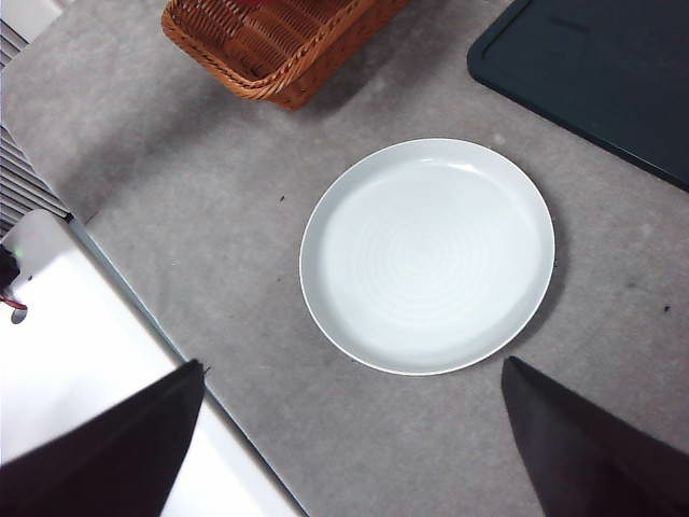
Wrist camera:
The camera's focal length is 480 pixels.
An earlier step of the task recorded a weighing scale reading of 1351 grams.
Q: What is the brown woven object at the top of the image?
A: A wicker-style basket.
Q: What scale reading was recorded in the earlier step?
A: 1351 grams.
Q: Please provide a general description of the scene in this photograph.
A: The photograph looks down on a mottled grey surface with a round, pale item resting near the centre. Part of a brown woven item appears at the top, and a dark, flat item with a rounded corner lies at the upper right. A white surface occupies the lower left, and two dark gripper fingers extend into view from the bottom.
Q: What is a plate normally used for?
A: A plate is normally used for serving or holding food.
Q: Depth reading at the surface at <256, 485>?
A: Close to 0.343 m.
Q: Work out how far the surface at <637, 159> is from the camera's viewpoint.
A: Depth: 0.343 m.
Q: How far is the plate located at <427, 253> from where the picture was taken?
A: Somewhere near 0.366 m.
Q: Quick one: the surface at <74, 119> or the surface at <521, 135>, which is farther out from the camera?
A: The surface at <74, 119> lies farther out.
